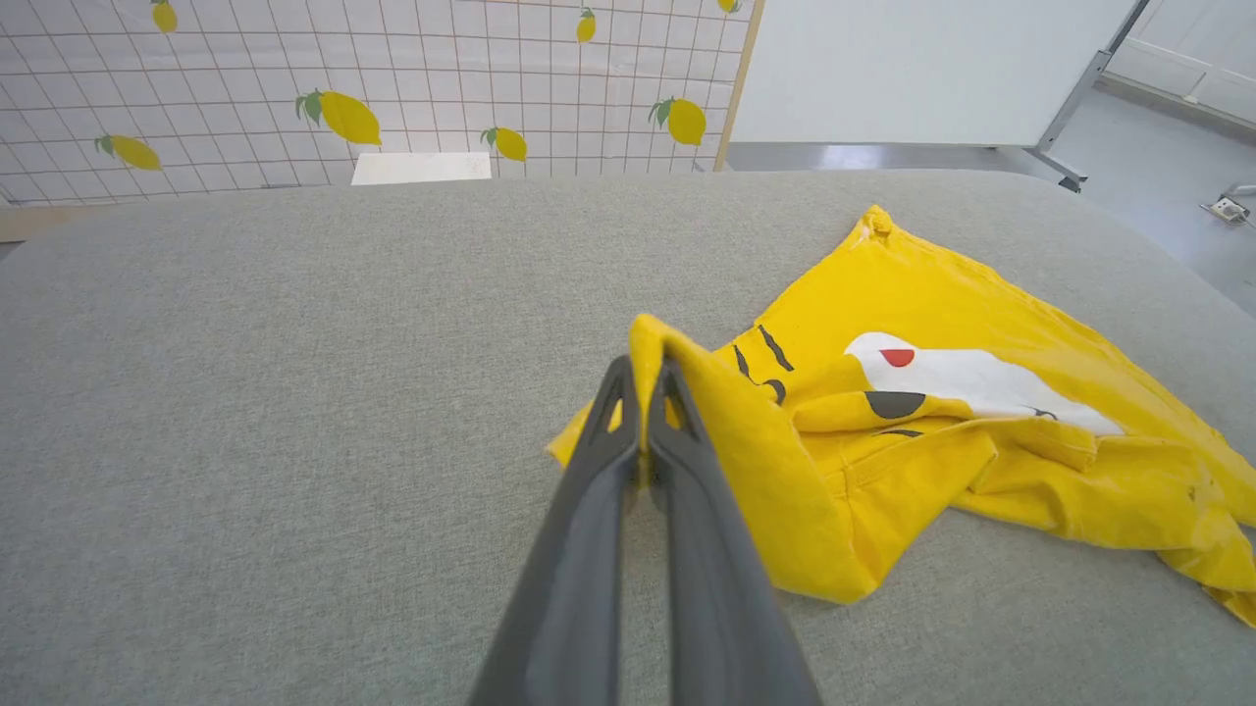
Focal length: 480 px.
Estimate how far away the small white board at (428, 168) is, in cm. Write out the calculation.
True size ≈ 22.4 cm
Edges: (355, 169), (489, 168)
Apparent size = √((489 - 355)² + (169 - 168)²) = 134 px
Distance = focal length × true size / apparent size = 480 × 22.4 / 134 = 80.2 cm
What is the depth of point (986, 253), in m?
0.408
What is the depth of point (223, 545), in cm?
19.2
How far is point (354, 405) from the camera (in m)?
0.239
